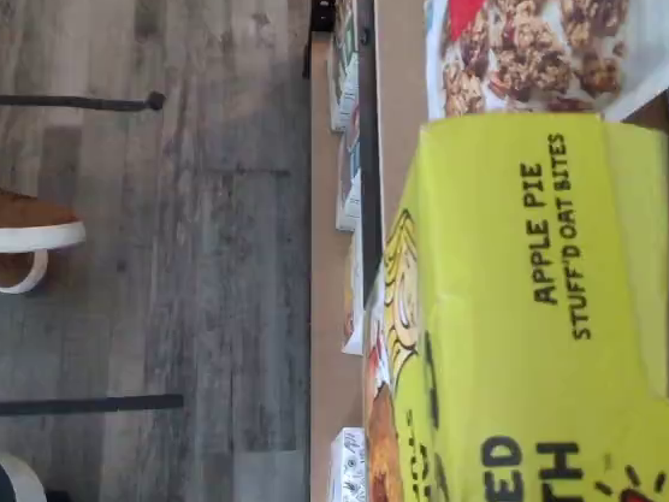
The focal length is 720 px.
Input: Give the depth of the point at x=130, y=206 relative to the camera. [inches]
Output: Roughly 43.3 in.
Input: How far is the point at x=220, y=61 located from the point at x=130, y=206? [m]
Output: Roughly 0.289 m.
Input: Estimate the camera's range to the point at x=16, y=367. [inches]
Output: Roughly 39.4 in.
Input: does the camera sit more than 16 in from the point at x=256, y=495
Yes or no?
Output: Yes.
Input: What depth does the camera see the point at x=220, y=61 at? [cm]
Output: Roughly 120.3 cm.
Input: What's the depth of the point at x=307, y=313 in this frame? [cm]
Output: Roughly 106.5 cm.
